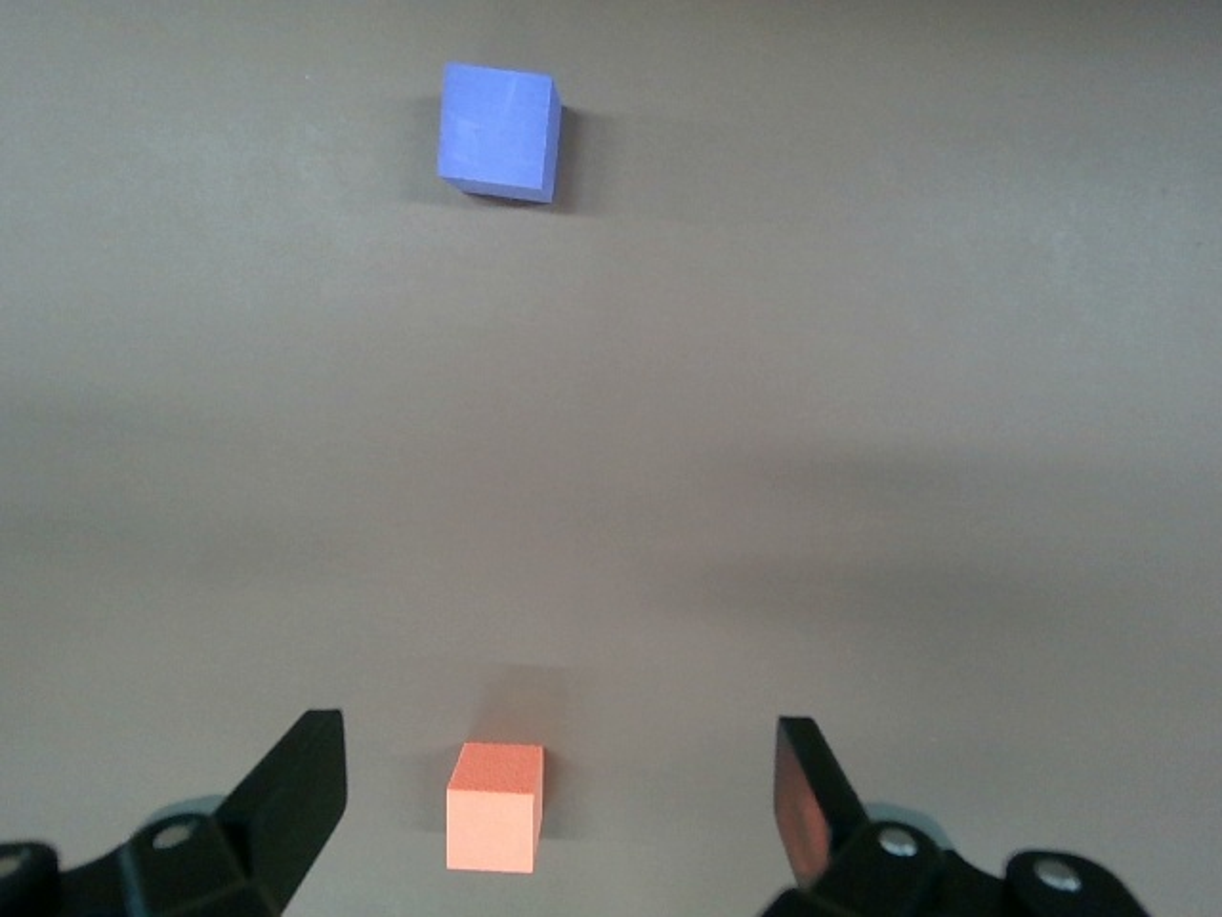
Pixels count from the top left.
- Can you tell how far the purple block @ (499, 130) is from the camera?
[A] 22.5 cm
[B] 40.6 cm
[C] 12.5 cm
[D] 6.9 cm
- B
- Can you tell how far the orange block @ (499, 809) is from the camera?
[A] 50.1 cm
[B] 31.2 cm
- A
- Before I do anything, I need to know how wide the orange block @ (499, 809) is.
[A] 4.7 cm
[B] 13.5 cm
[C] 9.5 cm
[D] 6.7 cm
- D
